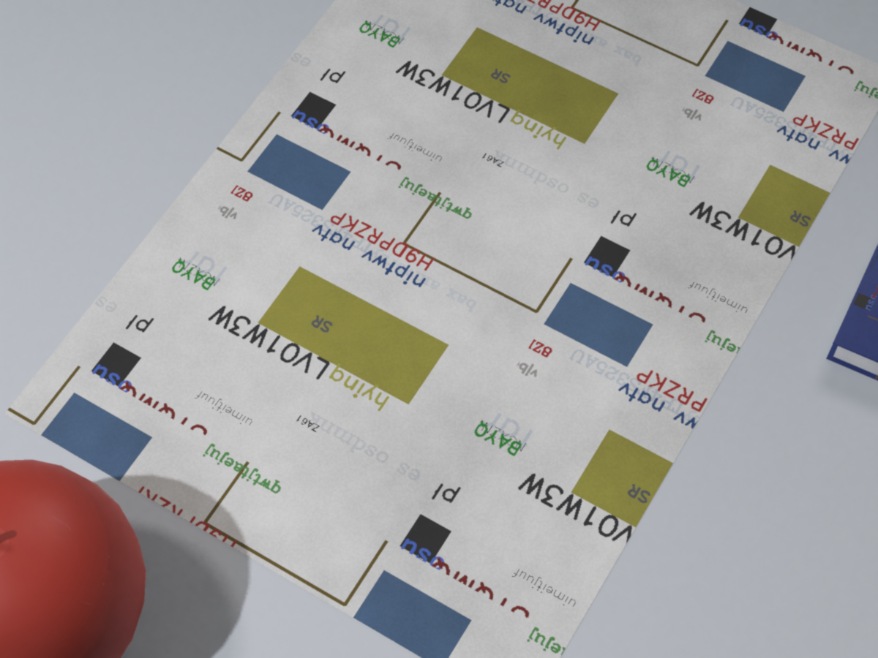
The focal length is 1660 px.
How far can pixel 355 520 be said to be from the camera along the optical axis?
0.56 metres

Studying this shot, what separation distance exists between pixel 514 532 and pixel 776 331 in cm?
12.3

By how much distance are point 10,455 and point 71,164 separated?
0.398ft

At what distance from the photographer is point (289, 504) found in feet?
1.86

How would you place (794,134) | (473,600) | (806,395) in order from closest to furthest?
(473,600) < (806,395) < (794,134)

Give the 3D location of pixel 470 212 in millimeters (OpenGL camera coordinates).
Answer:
(12, 44, -622)

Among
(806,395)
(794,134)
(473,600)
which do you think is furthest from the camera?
(794,134)

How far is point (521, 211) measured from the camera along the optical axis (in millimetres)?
622

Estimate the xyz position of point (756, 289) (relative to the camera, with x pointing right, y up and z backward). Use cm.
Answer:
(11.5, 1.5, -60.6)

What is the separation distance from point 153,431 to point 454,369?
0.11m

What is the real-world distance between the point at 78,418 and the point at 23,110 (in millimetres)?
137

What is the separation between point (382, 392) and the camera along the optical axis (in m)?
0.59

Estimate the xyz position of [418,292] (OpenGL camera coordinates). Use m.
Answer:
(-0.008, 0.013, -0.606)

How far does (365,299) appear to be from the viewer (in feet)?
1.98

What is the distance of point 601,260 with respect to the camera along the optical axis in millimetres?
612

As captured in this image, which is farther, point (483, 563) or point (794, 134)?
point (794, 134)

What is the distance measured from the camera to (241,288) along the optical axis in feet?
1.99

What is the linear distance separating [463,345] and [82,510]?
15.8 centimetres

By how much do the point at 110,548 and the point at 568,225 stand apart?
21.6cm

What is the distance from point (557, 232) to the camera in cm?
61.8

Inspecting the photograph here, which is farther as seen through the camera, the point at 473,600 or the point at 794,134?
the point at 794,134

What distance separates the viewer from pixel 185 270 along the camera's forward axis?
0.61 metres

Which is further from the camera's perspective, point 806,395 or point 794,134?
point 794,134
